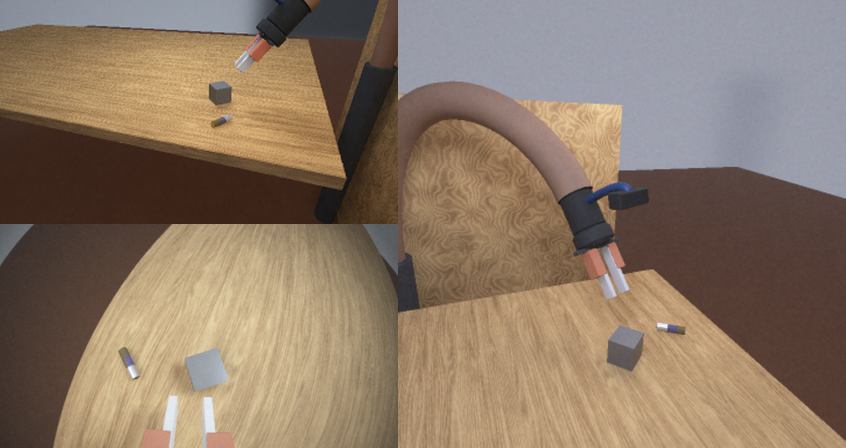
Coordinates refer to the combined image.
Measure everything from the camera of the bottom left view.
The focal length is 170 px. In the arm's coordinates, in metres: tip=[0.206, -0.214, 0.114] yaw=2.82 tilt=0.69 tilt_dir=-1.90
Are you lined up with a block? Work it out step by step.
Block: pixel (205, 369)
Spot straight below the gripper: (189, 400)
Gap right in the image ≈ 0.016 m
Gap up in the image ≈ 0.039 m
Image right, in the arm's axes = (cos(yaw), sin(yaw)) = (cos(2.82), sin(2.82)) = (-0.949, 0.316)
Image up, in the arm's axes = (-sin(yaw), cos(yaw)) = (-0.316, -0.949)
Move = gap right * image right + gap up * image up = 0.016 * (-0.949, 0.316) + 0.039 * (-0.316, -0.949) = (-0.028, -0.032) m
Target = tip + move = (0.206, -0.214) + (-0.028, -0.032) = (0.178, -0.246) m
Distance to move = sqrt((-0.028)^2 + (-0.032)^2) = 0.043 m
Lined up (within 0.02 m)? 0.043 >= 0.02, so no
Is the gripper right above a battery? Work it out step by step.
Battery: pixel (129, 363)
Spot straight below the gripper: (189, 400)
Gap right in the image ≈ -0.090 m
Gap up in the image ≈ 0.047 m
Image right, in the arm's axes = (cos(yaw), sin(yaw)) = (cos(2.82), sin(2.82)) = (-0.949, 0.316)
Image up, in the arm's axes = (-sin(yaw), cos(yaw)) = (-0.316, -0.949)
Move = gap right * image right + gap up * image up = -0.090 * (-0.949, 0.316) + 0.047 * (-0.316, -0.949) = (0.071, -0.073) m
Target = tip + move = (0.206, -0.214) + (0.071, -0.073) = (0.277, -0.287) m
Distance to move = sqrt(0.071^2 + (-0.073)^2) = 0.102 m
Lined up (within 0.02 m)? 0.102 >= 0.02, so no
